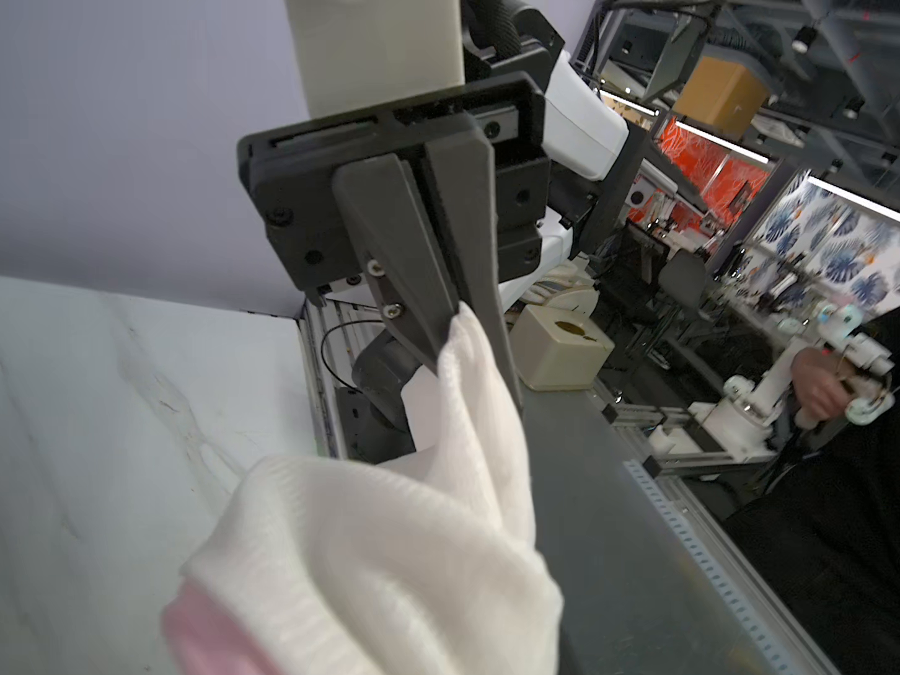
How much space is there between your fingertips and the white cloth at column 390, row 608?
1.3 inches.
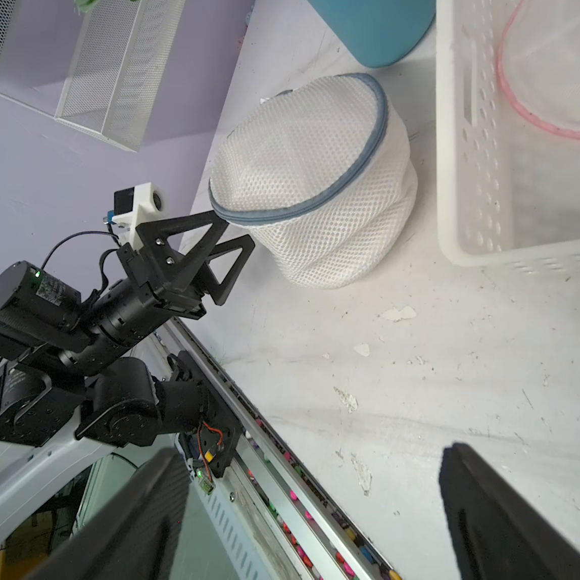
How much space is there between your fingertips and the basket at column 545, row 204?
9.1 inches.
